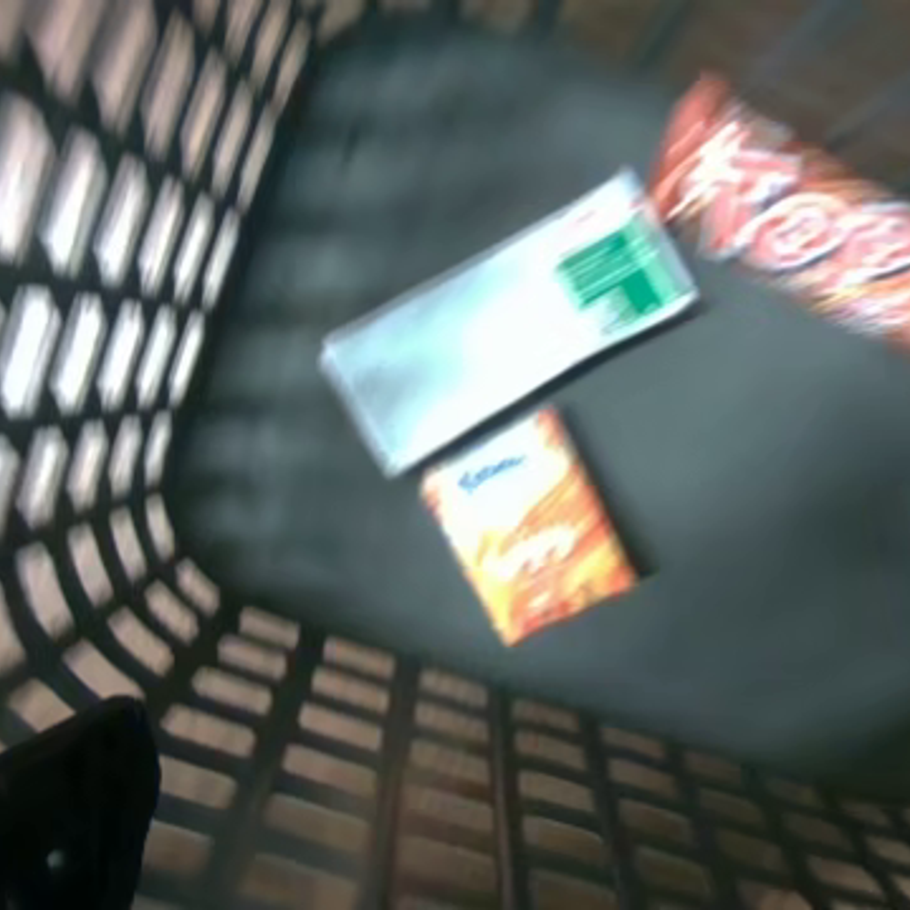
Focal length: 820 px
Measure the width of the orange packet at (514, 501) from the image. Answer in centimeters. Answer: 5.5cm
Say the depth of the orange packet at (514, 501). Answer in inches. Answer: 11.8in
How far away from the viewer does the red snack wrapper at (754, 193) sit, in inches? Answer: 11.7in
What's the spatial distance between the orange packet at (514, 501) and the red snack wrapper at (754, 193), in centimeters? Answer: 14.2cm
